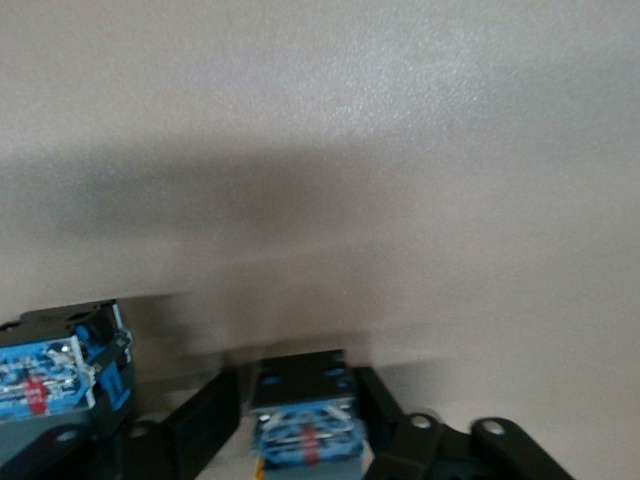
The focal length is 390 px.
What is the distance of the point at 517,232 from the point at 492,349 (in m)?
0.048

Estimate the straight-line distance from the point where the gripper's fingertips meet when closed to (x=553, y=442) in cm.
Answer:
11.4

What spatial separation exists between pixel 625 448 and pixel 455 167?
5.85 inches

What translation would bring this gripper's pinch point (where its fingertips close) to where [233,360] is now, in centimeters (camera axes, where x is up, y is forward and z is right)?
(1.4, -1.5, -2.3)

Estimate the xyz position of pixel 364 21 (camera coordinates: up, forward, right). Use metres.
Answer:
(0.068, 0.119, 0.013)

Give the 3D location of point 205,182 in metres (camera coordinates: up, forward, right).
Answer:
(0.020, 0.130, -0.039)

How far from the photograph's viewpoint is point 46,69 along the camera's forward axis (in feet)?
0.388

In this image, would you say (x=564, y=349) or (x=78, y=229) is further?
(x=564, y=349)

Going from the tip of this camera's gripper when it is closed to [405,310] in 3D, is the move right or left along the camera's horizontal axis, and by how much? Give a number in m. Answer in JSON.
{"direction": "right", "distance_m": 0.042}

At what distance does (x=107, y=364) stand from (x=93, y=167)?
0.215ft

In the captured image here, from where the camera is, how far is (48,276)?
135 millimetres

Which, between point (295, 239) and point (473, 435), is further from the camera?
point (295, 239)

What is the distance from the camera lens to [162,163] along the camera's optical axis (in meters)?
0.127

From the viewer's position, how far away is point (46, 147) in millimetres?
124

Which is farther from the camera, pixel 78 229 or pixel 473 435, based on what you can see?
pixel 78 229

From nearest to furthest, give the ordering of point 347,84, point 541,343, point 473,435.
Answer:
point 473,435
point 347,84
point 541,343

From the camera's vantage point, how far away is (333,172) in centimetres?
13.1

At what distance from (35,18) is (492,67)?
0.463 feet

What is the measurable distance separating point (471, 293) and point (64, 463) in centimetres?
13.5

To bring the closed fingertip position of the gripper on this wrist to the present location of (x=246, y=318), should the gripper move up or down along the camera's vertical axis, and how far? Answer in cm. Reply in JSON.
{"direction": "up", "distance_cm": 3.1}

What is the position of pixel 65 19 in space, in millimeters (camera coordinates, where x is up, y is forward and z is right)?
(67, 115, -77)

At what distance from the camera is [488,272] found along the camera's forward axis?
14.3 cm

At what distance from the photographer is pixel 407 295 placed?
0.144 meters

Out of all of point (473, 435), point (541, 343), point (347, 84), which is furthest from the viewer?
point (541, 343)

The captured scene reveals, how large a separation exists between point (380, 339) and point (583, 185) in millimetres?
92

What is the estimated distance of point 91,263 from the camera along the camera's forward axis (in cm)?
13.5

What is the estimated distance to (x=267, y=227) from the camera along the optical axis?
13.5cm
